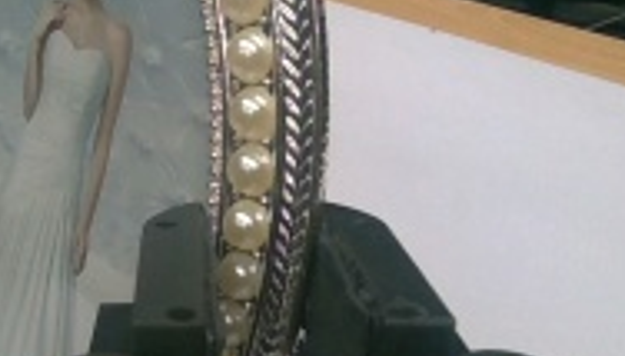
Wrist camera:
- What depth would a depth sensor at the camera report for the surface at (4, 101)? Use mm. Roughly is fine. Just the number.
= 151
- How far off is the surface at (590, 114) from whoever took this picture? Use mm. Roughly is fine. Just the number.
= 368
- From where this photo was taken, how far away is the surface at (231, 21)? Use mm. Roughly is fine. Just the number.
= 92
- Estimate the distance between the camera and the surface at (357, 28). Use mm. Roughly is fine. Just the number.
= 422
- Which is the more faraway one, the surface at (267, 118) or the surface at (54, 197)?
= surface at (54, 197)
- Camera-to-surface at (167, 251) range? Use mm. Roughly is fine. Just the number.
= 85
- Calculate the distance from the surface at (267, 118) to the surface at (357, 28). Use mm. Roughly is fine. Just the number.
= 341
